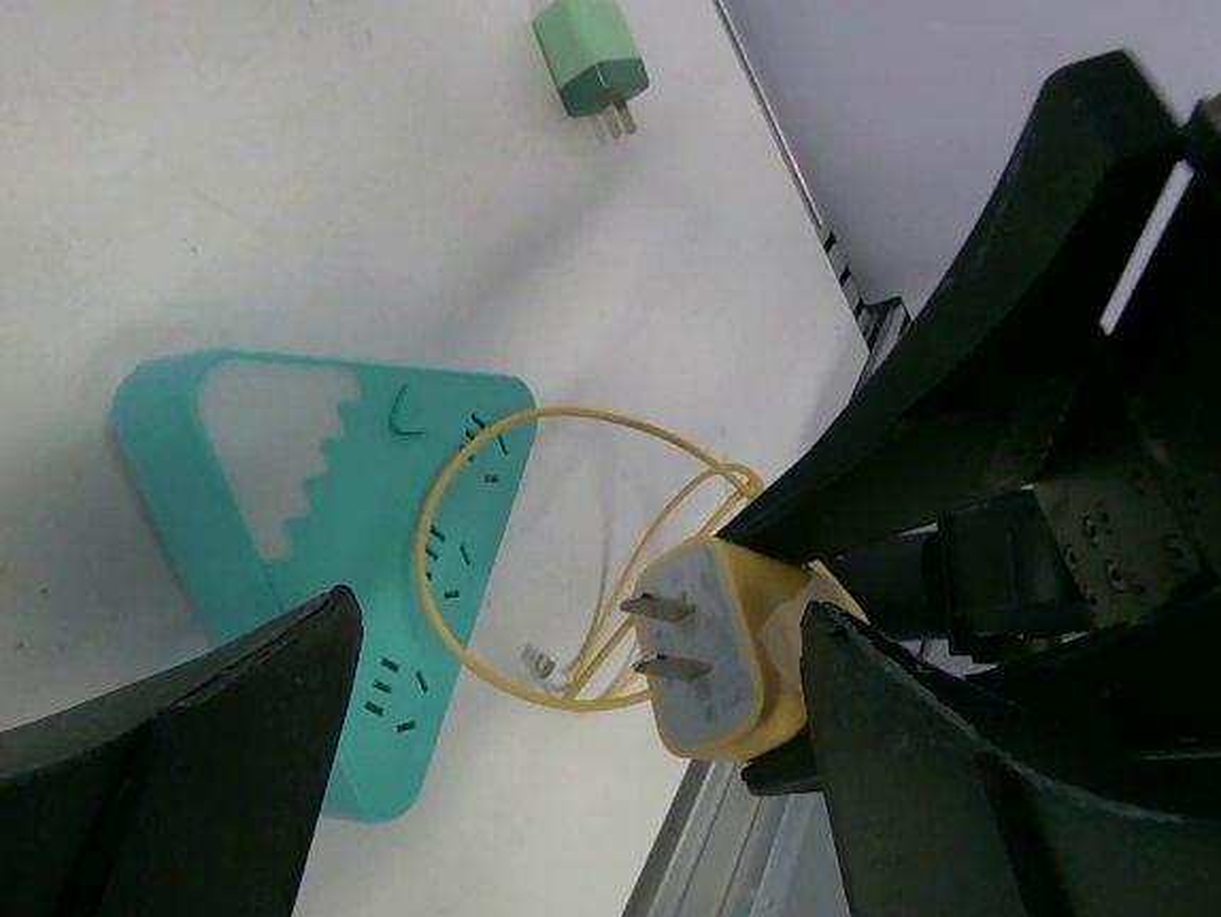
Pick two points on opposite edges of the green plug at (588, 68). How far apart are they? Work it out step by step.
Real span ~ 4.1 cm
Edge pixels: (554, 82), (637, 49)
Span in pixels = sqrt((637 - 554)**2 + (82 - 49)**2) = 89 px
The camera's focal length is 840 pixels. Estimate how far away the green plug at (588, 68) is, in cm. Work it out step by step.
Distance from the camera = focal length * real span / span in pixels = 840 * 4.1 / 89 = 38.7 cm
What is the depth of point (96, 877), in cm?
7.4
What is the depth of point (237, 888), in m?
0.10
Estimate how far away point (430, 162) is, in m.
0.32
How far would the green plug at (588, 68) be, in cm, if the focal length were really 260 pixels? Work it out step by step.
Distance from the camera = focal length * real span / span in pixels = 260 * 4.1 / 89 = 12.0 cm
